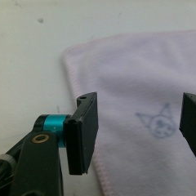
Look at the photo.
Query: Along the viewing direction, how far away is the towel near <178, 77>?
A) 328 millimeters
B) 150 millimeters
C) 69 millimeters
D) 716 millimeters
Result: B
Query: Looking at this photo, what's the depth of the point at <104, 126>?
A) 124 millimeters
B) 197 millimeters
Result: A
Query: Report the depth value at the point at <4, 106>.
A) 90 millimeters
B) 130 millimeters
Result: B
